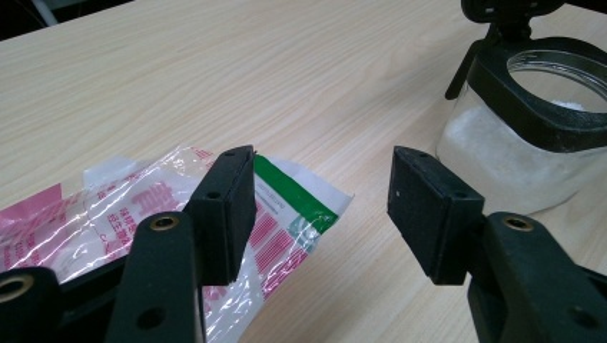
What's the camera depth reading for pixel 156,189?
Answer:
16.3 cm.
Pixel 100,73 or pixel 265,196, farther from camera?
Answer:
Pixel 100,73.
Less than 23 cm from the camera: is that where the jar @ 516,150 is?
Answer:
Yes.
Which of the two, pixel 268,316 or pixel 435,205, is further from the camera?
Answer:
Pixel 268,316.
